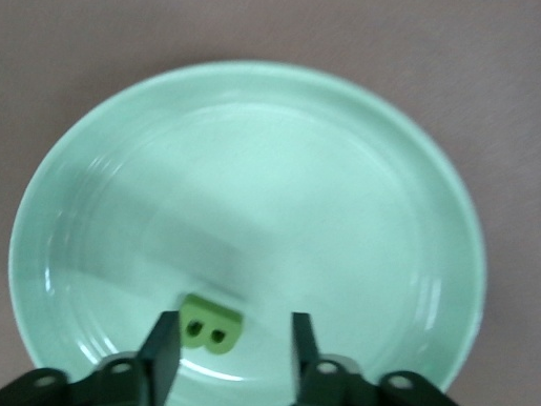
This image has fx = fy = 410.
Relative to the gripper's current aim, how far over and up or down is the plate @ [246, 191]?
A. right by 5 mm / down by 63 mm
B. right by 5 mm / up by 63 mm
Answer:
B
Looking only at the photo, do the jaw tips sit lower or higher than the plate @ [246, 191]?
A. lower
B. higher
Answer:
A
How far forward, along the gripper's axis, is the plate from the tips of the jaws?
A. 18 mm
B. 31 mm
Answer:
A
